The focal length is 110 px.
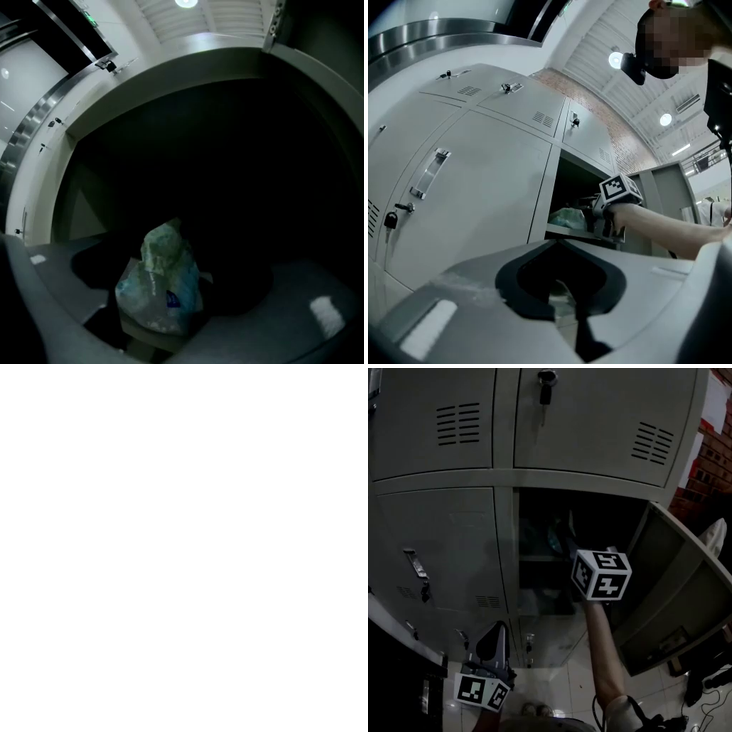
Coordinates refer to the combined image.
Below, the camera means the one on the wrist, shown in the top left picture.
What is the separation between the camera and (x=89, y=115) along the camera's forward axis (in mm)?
81

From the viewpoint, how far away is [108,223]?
0.535ft

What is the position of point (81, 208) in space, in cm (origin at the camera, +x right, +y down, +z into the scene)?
(-14.6, 4.0, 11.6)

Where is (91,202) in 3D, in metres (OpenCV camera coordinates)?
(-0.143, 0.034, 0.136)

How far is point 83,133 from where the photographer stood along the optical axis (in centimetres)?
9.7

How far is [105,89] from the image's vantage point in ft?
0.219

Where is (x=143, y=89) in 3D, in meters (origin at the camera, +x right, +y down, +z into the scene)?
(-0.029, -0.077, 0.068)

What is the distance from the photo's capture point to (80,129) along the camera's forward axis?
0.299 ft

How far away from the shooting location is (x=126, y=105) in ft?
0.256

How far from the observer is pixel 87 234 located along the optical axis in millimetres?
118

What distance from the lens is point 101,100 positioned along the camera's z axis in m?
0.071

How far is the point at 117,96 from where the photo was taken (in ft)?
0.231
